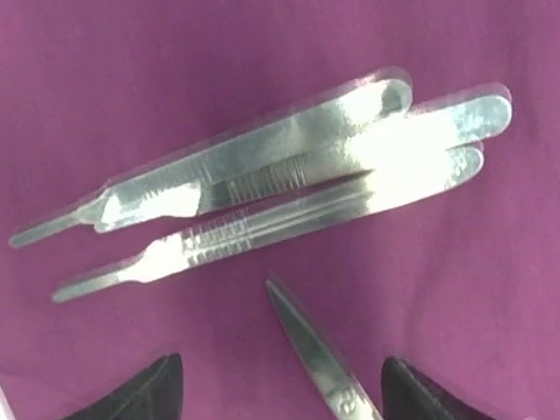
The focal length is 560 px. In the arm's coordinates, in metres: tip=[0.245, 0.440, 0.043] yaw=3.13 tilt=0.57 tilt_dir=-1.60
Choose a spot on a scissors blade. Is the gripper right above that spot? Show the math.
Scissors blade: pixel (340, 390)
Spot straight below the gripper: (278, 314)
Error right in the picture ≈ 0.019 m
Error up in the picture ≈ -0.027 m
Picture right, in the arm's axes = (cos(yaw), sin(yaw)) = (cos(3.13), sin(3.13)) = (-1.000, 0.012)
Picture up, in the arm's axes = (-sin(yaw), cos(yaw)) = (-0.012, -1.000)
Move = error right × picture right + error up × picture up = 0.019 × (-1.000, 0.012) + (-0.027) × (-0.012, -1.000) = (-0.019, 0.027) m
Target = tip + move = (0.245, 0.440) + (-0.019, 0.027) = (0.226, 0.467) m
Distance to move = √((-0.019)² + 0.027²) = 0.033 m
Lined up (within 0.02 m)? 0.033 ≥ 0.02, so no
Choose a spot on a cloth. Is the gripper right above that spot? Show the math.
Cloth: pixel (33, 65)
Spot straight below the gripper: (278, 314)
Error right in the picture ≈ -0.068 m
Error up in the picture ≈ 0.072 m
Picture right, in the arm's axes = (cos(yaw), sin(yaw)) = (cos(3.13), sin(3.13)) = (-1.000, 0.012)
Picture up, in the arm's axes = (-sin(yaw), cos(yaw)) = (-0.012, -1.000)
Move = error right × picture right + error up × picture up = -0.068 × (-1.000, 0.012) + 0.072 × (-0.012, -1.000) = (0.067, -0.073) m
Target = tip + move = (0.245, 0.440) + (0.067, -0.073) = (0.312, 0.367) m
Distance to move = √(0.067² + (-0.073)²) = 0.099 m
Lined up (within 0.02 m)? 0.099 ≥ 0.02, so no
